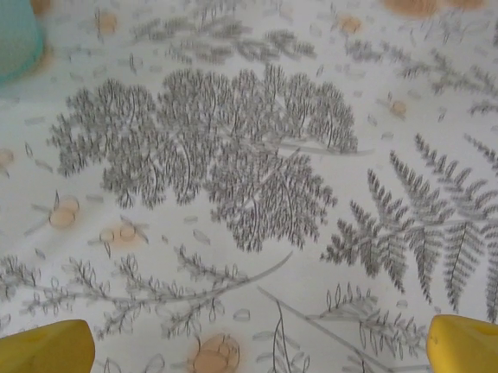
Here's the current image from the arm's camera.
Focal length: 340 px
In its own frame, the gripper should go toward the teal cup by 4 in to the left and 3 in up.
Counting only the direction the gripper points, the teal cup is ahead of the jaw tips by 4 in.
